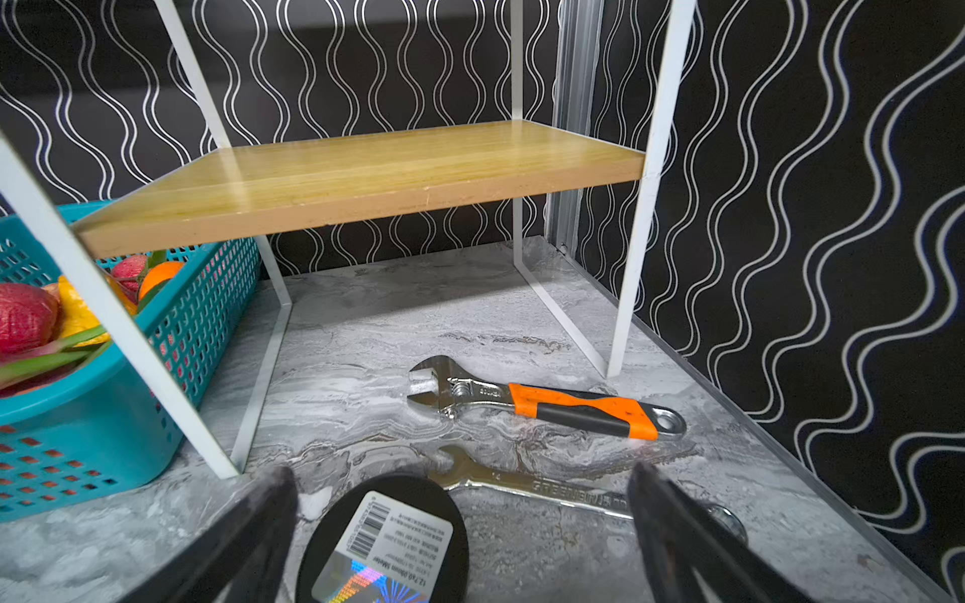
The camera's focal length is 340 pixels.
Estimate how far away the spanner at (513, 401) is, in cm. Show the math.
Physical span ~ 19.1 cm
Edge pixels: (410, 377), (666, 437)
Span in the image = sqrt((666 - 410)**2 + (437 - 377)**2) = 263 px
Distance from the camera = focal length * physical span / span in the image = 340 * 19.1 / 263 = 24.7 cm
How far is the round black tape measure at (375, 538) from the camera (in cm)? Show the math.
Physical span ~ 8.0 cm
Edge pixels: (311, 538), (467, 538)
Span in the image = 467 - 311 = 156 px
Distance from the camera = focal length * physical span / span in the image = 340 * 8.0 / 156 = 17.4 cm
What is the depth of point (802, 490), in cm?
19.9
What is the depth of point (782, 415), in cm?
26.8
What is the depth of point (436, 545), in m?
0.17
